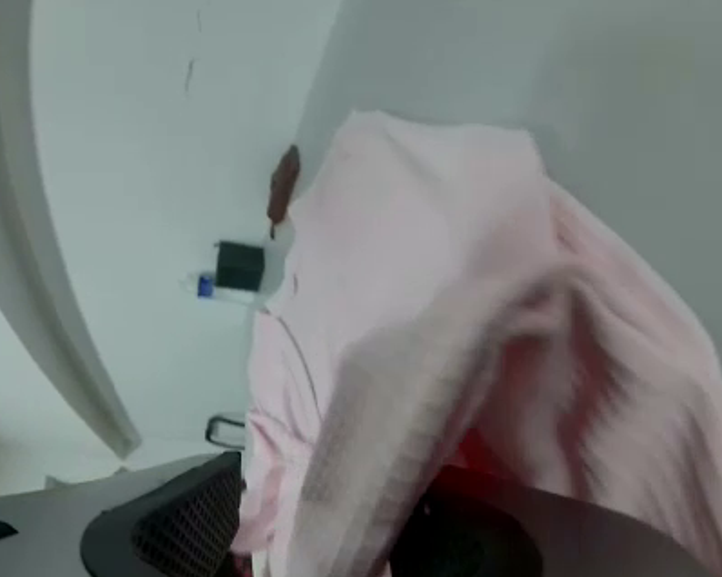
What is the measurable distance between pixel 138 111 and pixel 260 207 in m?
0.335

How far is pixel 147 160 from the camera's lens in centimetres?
44.6

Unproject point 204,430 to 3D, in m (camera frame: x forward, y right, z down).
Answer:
(1.411, -0.978, 0.911)

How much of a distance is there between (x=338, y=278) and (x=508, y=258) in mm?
176

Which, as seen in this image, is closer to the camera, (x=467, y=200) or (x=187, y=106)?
(x=467, y=200)

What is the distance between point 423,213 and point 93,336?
1.114 metres

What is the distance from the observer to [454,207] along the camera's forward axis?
0.505 ft

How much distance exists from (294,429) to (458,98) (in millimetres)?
365

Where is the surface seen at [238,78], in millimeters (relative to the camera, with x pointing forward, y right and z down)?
(420, -203, -400)

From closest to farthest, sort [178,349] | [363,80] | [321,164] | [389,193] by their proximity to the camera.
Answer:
[389,193] → [363,80] → [321,164] → [178,349]

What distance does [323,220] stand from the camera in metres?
0.319

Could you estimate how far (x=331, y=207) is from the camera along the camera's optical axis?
0.304m

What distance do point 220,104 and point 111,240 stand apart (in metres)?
0.434

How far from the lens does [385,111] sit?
0.228 metres

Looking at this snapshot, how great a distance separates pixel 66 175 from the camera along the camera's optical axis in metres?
0.370

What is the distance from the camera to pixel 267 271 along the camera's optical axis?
24.08 inches

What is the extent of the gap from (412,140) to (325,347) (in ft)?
0.664

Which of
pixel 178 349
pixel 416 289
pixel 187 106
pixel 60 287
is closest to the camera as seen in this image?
pixel 416 289

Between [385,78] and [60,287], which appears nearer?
[385,78]

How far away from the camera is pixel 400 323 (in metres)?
0.183

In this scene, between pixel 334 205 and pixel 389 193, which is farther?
pixel 334 205

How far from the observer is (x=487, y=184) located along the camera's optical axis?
135 mm

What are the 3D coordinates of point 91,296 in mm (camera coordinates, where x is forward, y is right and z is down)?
(581, -800, -1)
